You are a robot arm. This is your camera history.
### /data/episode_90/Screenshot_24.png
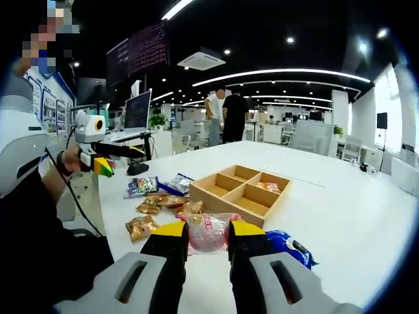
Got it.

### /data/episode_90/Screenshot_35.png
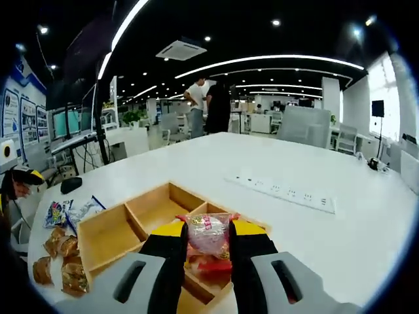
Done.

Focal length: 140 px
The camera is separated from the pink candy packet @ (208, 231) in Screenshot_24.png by 10.1cm.
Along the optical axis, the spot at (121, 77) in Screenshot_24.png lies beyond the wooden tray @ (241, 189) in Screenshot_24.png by 35.3cm.
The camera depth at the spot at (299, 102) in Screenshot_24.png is 480.8cm.
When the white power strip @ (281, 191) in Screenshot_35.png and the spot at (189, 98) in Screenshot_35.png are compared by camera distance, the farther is the spot at (189, 98) in Screenshot_35.png.
